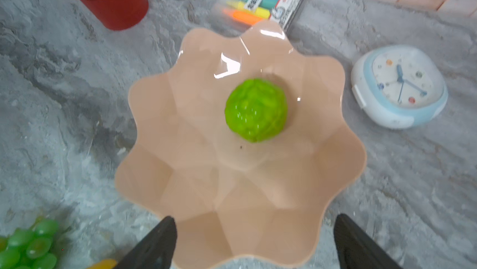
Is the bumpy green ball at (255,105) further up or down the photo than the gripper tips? Up
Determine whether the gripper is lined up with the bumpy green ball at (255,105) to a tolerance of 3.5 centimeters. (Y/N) Y
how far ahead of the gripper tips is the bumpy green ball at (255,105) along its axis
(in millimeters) About 112 millimeters
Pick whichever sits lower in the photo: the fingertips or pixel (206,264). Pixel (206,264)
